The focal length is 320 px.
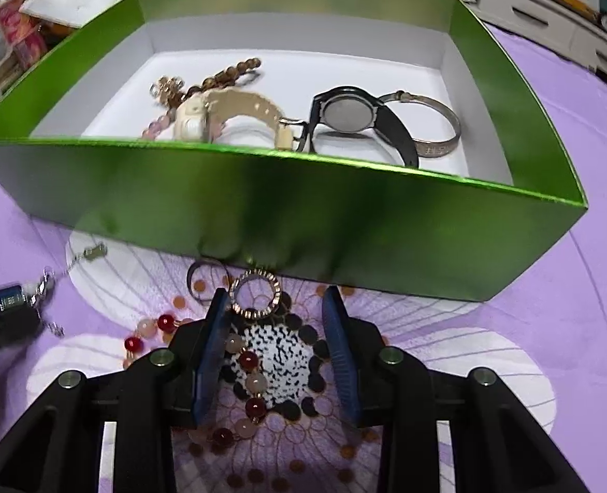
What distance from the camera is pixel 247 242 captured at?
0.376ft

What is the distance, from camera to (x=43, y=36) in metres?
0.26

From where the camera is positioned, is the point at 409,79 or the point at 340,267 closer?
the point at 340,267

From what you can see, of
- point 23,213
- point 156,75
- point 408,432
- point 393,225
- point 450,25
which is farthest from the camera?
point 156,75

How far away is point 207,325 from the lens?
0.10 meters

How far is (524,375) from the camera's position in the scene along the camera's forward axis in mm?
111

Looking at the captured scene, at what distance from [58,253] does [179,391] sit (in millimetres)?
131

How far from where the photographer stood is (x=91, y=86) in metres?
0.18

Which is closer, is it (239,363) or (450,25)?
(239,363)

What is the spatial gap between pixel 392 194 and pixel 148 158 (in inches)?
2.67

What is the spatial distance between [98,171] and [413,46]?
240mm

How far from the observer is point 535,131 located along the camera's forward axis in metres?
0.09

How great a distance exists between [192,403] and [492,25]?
6.260 feet

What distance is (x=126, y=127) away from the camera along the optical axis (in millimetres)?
189

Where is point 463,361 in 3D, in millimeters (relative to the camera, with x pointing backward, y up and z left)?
(-118, -50, -68)

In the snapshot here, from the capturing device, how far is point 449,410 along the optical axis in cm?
7.1

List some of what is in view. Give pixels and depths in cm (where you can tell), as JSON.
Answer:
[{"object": "shiny green cardboard box", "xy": [283, 200], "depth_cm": 8.8}, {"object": "gold ring-shaped pendant", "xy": [255, 293]}, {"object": "glossy red-and-peach bead bracelet", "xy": [249, 376]}]

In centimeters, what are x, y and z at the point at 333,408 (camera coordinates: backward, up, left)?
(-11.1, -6.2, -1.2)
